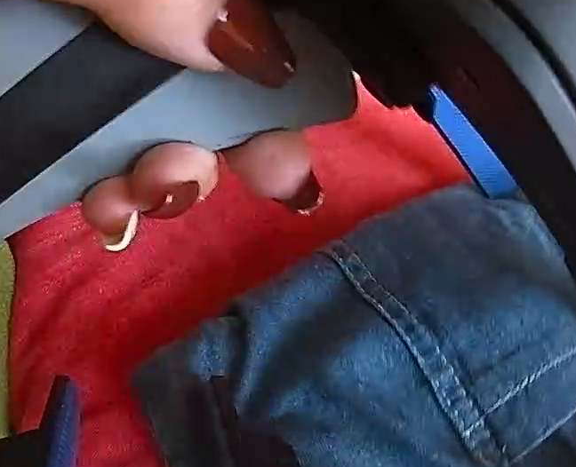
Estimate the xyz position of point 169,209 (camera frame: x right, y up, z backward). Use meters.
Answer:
(-0.023, 0.005, -0.104)

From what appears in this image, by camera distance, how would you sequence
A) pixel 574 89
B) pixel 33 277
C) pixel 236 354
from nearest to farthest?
pixel 574 89 → pixel 236 354 → pixel 33 277

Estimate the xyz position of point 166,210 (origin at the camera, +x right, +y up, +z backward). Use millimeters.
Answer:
(-23, 4, -104)

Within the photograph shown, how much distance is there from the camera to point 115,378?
15.7cm

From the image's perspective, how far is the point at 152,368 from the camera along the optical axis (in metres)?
0.15

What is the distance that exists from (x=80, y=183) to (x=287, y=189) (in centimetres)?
4.2

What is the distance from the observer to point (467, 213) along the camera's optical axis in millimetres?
176

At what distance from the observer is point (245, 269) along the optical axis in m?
0.18

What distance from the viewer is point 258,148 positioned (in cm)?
10.5

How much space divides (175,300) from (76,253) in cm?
4.1

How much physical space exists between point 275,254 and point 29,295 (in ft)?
0.28

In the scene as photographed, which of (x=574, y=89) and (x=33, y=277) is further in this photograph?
(x=33, y=277)

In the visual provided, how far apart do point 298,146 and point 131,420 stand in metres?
0.10

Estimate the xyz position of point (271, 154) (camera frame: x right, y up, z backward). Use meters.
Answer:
(-0.003, 0.015, -0.106)

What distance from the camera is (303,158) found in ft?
0.36

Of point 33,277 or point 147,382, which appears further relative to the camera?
point 33,277

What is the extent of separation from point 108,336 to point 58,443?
7.8cm

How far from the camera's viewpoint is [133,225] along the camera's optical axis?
0.11 metres

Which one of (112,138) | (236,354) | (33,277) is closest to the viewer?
(112,138)

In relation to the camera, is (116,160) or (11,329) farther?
(11,329)

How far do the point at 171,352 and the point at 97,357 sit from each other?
27mm

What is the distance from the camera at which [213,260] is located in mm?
180

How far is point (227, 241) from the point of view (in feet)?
0.61
